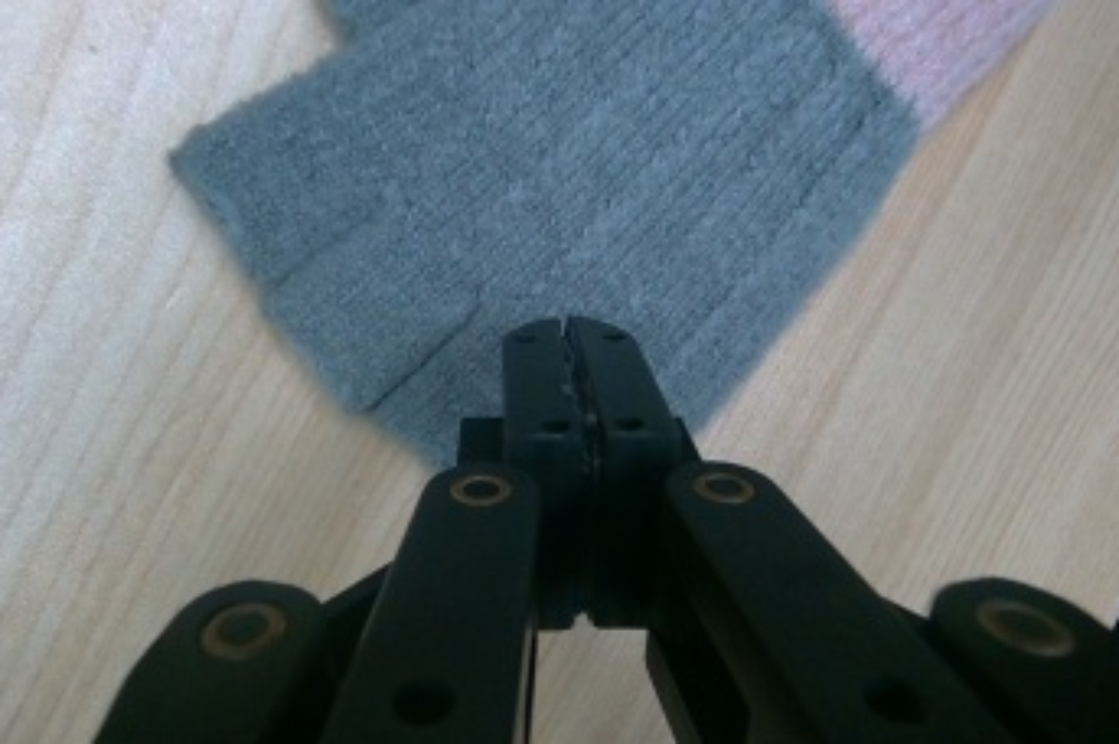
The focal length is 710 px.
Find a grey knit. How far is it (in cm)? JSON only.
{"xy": [614, 161], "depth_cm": 11.8}
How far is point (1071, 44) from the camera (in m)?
0.139
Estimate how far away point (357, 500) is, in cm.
11.7
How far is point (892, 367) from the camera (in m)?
0.135
